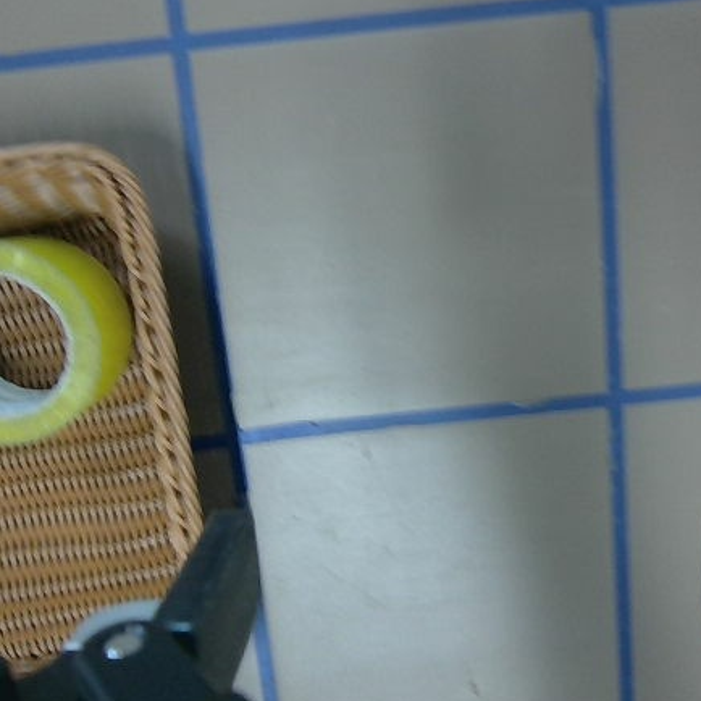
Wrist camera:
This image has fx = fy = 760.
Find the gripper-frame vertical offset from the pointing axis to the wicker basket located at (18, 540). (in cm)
14.5 cm down

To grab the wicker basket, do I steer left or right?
Left

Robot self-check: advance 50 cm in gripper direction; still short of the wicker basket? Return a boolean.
False

